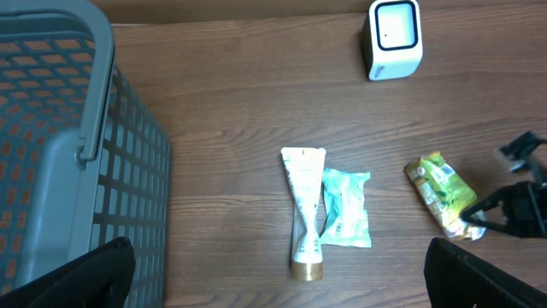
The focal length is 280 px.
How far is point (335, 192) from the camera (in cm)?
45.8
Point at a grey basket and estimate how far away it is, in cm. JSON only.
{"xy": [86, 150], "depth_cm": 22.8}
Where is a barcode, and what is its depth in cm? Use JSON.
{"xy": [447, 169], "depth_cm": 43.7}
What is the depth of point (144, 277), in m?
0.36
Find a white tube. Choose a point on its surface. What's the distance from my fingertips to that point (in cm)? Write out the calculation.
Where the fingertips would meet: at (272, 253), depth ≈ 9.5 cm
White tube: at (302, 158), depth ≈ 47.3 cm
Ahead = object depth − fingertip depth = 47.3 − 9.5 = 37.8 cm
Right of the fingertips ≈ 4.8 cm
Down from the fingertips ≈ -2.7 cm
Total distance = √(ahead² + right² + down²) = √(37.8² + 4.8² + (-2.7)²) = 38.2 cm
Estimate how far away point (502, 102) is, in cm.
51.9
